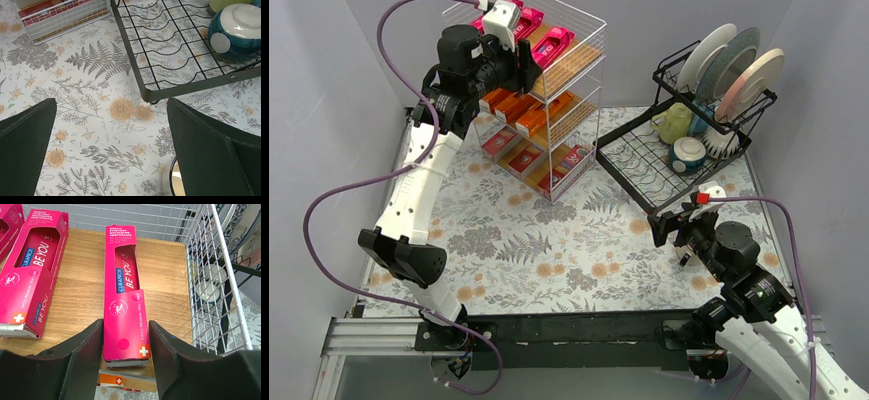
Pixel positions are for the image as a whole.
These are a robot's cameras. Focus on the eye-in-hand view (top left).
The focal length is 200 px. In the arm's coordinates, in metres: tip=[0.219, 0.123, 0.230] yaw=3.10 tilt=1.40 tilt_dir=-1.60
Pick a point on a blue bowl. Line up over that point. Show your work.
Blue bowl: pixel (240, 28)
Where the gripper would land: (119, 154)
Offset right in the picture ≈ 0.218 m
Offset up in the picture ≈ 0.193 m
Picture right, in the arm's axes = (cos(yaw), sin(yaw)) = (cos(3.10), sin(3.10)) = (-0.999, 0.042)
Picture up, in the arm's axes = (-sin(yaw), cos(yaw)) = (-0.042, -0.999)
Move = offset right × picture right + offset up × picture up = 0.218 × (-0.999, 0.042) + 0.193 × (-0.042, -0.999) = (-0.226, -0.184) m
Goal = tip + move = (0.219, 0.123) + (-0.226, -0.184) = (-0.007, -0.061) m
Distance to move = √((-0.226)² + (-0.184)²) = 0.291 m
Lined up to begin with (within 0.02 m)? 0.291 ≥ 0.02, so no
